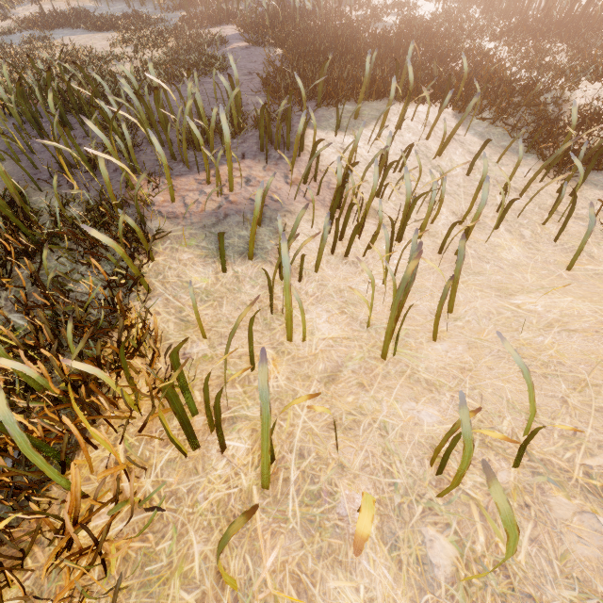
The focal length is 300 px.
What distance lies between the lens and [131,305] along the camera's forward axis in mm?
3363

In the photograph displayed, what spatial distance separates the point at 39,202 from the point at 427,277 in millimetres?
5461

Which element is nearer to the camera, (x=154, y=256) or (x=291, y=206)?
(x=154, y=256)

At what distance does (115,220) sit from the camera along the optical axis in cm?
399

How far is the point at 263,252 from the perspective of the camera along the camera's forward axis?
406cm

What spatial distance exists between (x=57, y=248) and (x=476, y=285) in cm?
510

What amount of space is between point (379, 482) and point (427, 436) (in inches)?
19.8

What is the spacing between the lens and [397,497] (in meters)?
1.81

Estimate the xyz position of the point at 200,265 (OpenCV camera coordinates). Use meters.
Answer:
(-1.27, -0.45, 3.77)

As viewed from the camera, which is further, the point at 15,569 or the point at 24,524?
the point at 24,524

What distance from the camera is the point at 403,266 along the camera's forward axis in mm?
4250

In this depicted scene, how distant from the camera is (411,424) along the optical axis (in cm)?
222

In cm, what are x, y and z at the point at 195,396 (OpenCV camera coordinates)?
(-89, 79, 252)

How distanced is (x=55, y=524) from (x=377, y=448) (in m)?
2.09

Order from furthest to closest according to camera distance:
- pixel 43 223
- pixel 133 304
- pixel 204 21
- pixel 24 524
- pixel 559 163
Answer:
pixel 204 21
pixel 559 163
pixel 43 223
pixel 133 304
pixel 24 524

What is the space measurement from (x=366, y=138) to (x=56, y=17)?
19.2 meters

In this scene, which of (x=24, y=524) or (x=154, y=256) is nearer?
(x=24, y=524)

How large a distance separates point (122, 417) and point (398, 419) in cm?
207

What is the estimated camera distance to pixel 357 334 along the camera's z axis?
3.22 metres

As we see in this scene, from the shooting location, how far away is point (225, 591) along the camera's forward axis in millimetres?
1523

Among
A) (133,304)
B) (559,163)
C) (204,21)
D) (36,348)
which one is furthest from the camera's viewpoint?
(204,21)

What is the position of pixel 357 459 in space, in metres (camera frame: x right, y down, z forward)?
(0.37, 1.05, 2.01)

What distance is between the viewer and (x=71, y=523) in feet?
5.76
